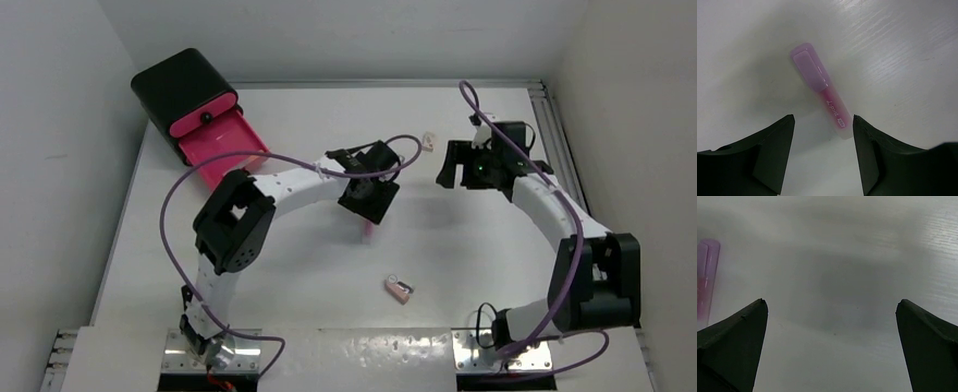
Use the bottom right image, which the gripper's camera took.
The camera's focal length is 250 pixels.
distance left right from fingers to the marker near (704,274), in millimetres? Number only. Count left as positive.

+151

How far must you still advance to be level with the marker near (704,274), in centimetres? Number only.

10

